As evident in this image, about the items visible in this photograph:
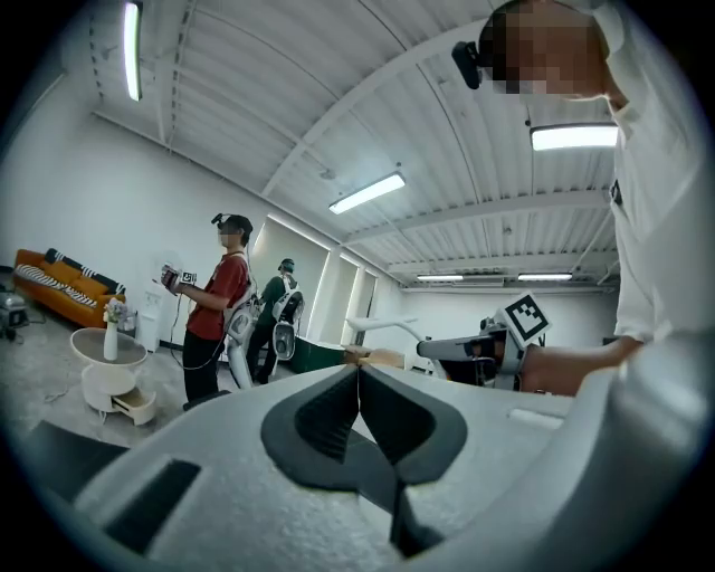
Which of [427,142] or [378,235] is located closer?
[427,142]

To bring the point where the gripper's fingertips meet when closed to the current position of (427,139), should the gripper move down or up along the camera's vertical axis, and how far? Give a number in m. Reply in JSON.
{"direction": "up", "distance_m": 1.491}

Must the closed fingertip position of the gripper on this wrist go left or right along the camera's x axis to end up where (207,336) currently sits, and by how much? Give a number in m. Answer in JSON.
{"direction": "left", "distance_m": 0.893}

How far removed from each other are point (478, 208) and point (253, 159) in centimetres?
325.5

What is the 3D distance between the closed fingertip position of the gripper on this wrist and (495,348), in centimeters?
21.0

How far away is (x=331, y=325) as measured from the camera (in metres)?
3.813

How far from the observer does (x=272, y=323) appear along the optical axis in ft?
6.387

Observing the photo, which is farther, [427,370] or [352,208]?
[427,370]

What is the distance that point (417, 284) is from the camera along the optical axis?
16.056ft

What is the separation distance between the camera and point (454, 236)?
279.0 centimetres

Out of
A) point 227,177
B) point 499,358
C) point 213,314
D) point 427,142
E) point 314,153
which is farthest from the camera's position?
point 227,177

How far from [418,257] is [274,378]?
3.839 metres

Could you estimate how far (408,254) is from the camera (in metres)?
3.929

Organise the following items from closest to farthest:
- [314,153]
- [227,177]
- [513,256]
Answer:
[314,153] → [227,177] → [513,256]

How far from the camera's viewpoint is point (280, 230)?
2968 mm

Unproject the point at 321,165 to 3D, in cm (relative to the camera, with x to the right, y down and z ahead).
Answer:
(-49.7, -153.5, 195.3)

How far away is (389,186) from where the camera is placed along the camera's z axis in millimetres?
1688

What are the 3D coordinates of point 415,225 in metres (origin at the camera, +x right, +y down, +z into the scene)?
(0.906, -0.902, 2.552)

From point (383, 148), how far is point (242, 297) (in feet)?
6.460

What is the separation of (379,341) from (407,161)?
14.443 feet

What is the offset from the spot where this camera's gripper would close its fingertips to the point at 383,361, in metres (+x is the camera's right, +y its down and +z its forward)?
(0.450, 1.413, 2.764)

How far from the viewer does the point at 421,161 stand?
1604mm

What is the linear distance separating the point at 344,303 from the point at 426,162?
11.005ft

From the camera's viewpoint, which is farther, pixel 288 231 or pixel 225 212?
pixel 288 231

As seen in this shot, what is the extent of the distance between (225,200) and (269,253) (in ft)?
3.869

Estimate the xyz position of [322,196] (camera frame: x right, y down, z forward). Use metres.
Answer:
(-0.595, -1.400, 2.557)

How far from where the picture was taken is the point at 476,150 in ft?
4.090
